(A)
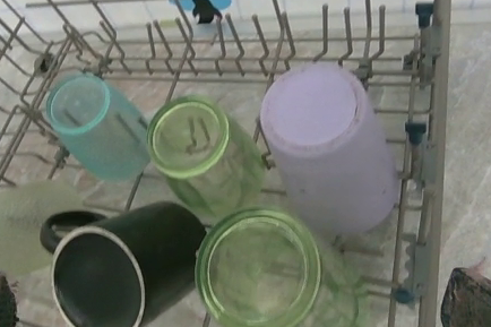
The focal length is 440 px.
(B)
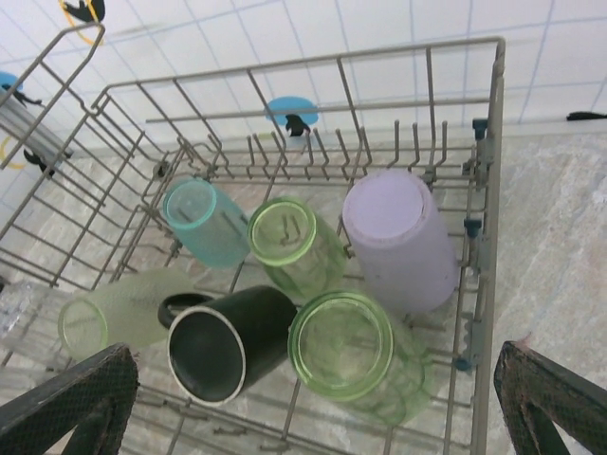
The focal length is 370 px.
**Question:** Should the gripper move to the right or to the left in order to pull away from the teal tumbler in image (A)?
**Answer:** right

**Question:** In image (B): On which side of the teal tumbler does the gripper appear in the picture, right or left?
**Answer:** right

